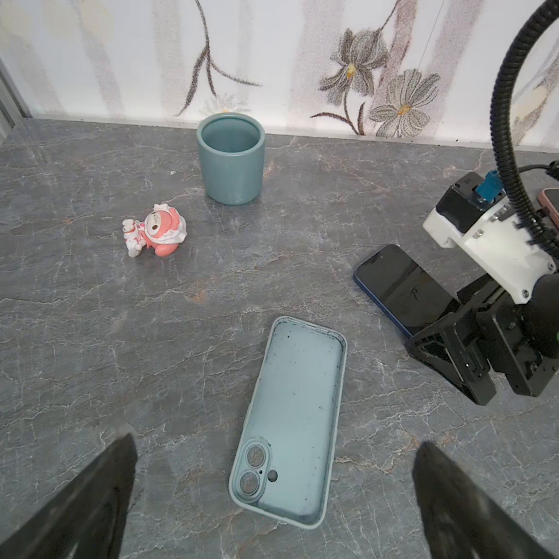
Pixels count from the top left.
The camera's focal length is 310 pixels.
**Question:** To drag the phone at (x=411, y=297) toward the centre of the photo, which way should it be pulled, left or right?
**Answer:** left

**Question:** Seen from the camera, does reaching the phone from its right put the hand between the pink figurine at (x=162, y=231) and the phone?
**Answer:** no

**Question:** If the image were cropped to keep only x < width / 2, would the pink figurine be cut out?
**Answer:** no

